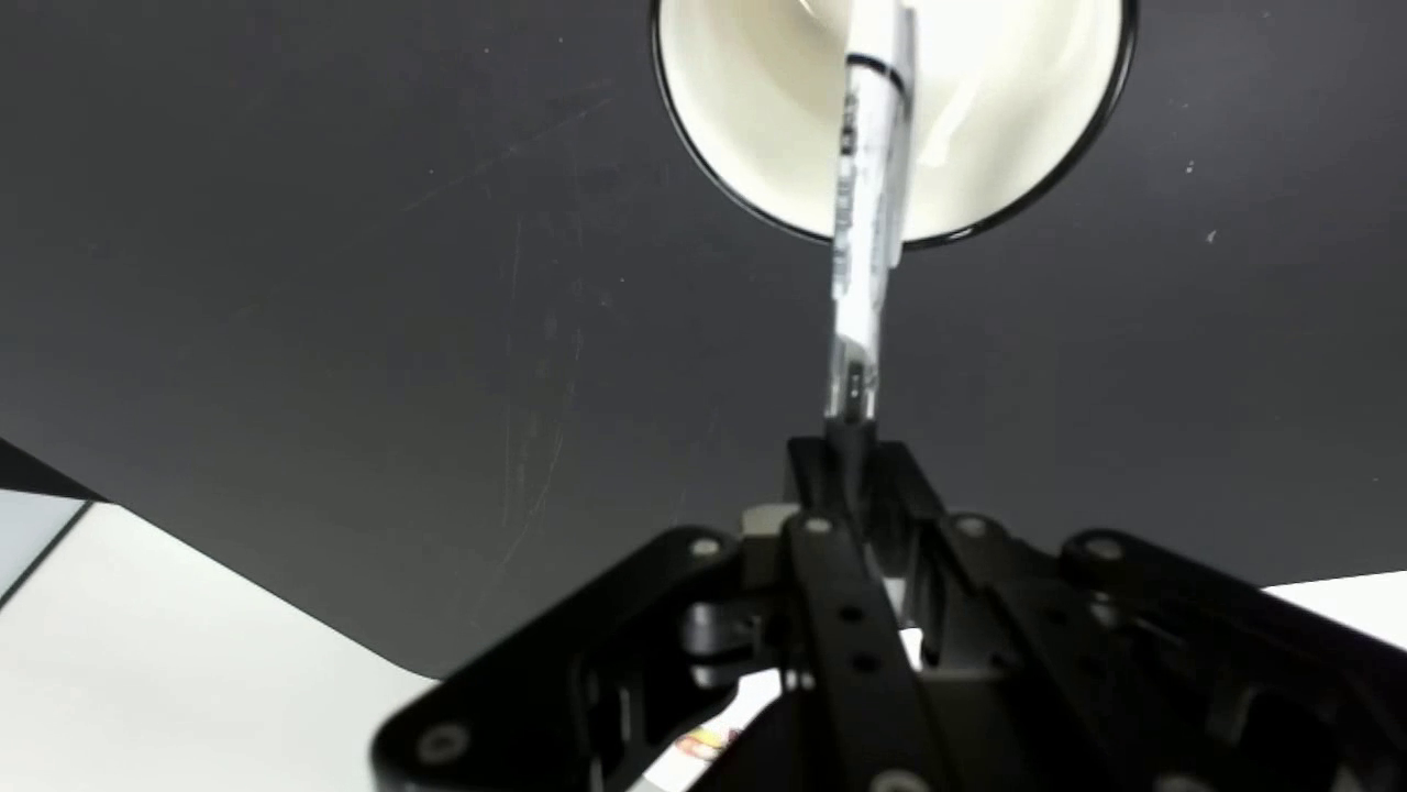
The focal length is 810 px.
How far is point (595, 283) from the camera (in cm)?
35.8
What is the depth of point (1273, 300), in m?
0.287
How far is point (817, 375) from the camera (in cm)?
37.0
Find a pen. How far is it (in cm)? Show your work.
Pixel: (864, 209)
Edge pixels: (834, 208), (905, 213)
Size in the image = √((905 - 834)² + (213 - 208)²) = 71 px
Physical size ≈ 1.3 cm
Distance = focal length × physical size / size in the image = 810 × 1.3 / 71 = 14.8 cm
